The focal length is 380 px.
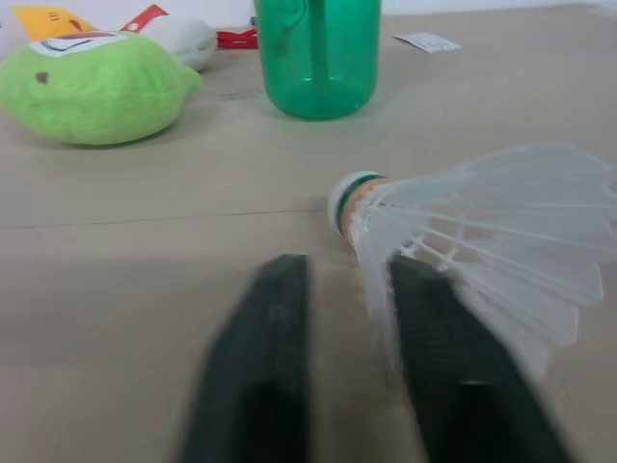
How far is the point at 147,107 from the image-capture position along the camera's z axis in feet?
0.724

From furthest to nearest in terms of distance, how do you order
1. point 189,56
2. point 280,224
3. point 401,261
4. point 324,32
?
point 189,56, point 324,32, point 280,224, point 401,261

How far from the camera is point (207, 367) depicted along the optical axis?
0.061 m

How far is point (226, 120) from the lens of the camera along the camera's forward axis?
0.258 metres

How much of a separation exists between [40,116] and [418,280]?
23.0cm

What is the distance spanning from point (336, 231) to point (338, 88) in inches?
5.18

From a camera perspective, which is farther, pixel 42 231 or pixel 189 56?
pixel 189 56

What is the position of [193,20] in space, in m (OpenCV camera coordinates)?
(-0.098, -0.177, 0.316)

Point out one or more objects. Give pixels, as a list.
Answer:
- single shuttlecock (462, 216)

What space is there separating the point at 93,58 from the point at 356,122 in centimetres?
15.4

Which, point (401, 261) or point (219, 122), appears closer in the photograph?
point (401, 261)

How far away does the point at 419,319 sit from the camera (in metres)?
0.072

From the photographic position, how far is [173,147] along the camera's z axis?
23.1 cm

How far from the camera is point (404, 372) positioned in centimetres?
7.2

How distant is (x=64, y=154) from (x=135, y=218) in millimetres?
103

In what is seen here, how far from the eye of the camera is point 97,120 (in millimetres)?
219

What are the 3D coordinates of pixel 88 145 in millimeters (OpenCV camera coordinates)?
(-143, -55, 242)

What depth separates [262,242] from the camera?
0.151m
